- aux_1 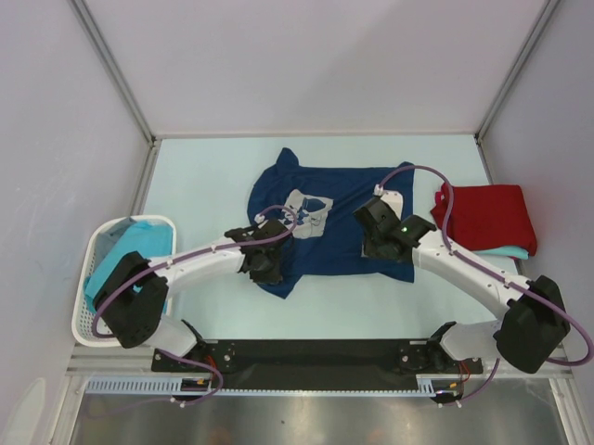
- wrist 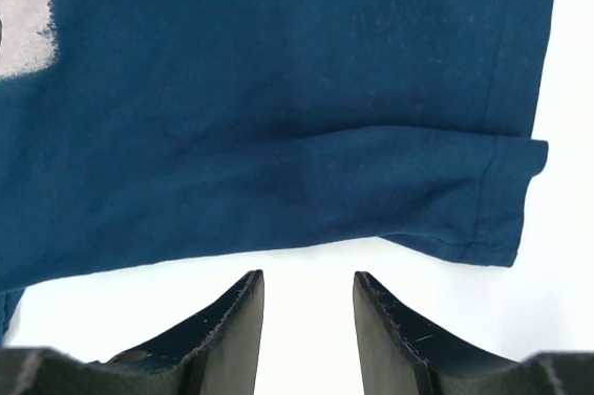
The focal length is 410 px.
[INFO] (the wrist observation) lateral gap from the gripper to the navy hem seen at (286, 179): left: 1.5 centimeters
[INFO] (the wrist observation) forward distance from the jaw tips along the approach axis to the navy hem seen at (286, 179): 9.5 centimeters
